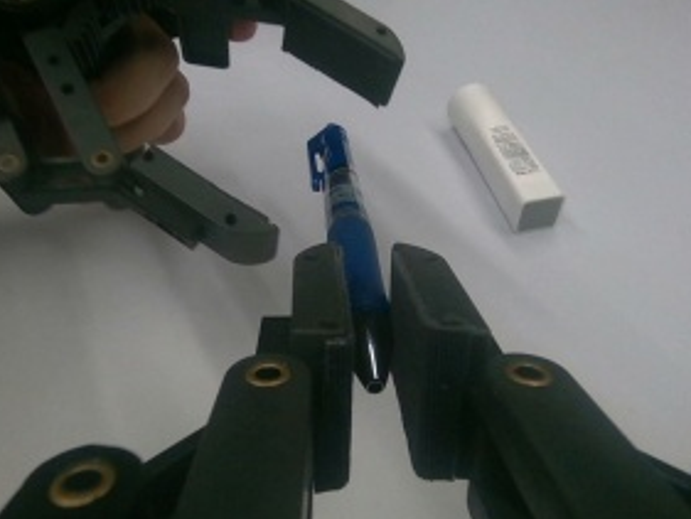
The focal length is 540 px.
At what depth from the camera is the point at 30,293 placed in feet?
0.742

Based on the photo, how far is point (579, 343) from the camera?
7.91 inches

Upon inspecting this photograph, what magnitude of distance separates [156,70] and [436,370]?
157mm

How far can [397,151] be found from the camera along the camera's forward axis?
286 millimetres

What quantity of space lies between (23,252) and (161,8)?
14.0cm

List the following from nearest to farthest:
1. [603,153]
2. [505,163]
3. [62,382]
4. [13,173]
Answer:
[13,173]
[62,382]
[505,163]
[603,153]

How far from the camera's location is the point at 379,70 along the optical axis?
167mm

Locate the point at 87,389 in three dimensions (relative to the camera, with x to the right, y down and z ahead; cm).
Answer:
(-9.7, 4.9, 19.3)

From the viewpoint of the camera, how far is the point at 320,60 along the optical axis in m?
0.175

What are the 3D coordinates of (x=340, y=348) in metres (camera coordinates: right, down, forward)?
(-0.001, 0.012, 0.072)

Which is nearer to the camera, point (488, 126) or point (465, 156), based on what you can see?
point (488, 126)

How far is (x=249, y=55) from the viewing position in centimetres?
37.0

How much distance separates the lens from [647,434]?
17.7 cm

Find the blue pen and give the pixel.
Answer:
(347,220)

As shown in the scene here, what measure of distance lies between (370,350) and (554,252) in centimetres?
16.7

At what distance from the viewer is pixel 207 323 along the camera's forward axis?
0.213 meters

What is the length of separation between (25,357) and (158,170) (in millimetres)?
122

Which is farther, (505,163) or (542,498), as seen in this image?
(505,163)
